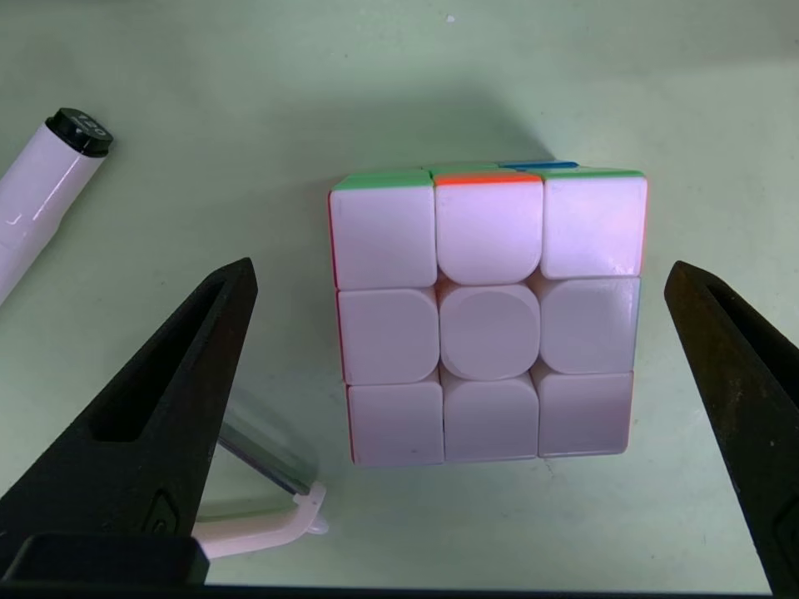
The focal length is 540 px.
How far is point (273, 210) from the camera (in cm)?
14.9
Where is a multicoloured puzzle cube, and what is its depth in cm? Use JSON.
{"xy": [487, 248], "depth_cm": 9.9}
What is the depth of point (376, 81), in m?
0.14
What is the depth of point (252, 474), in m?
0.17
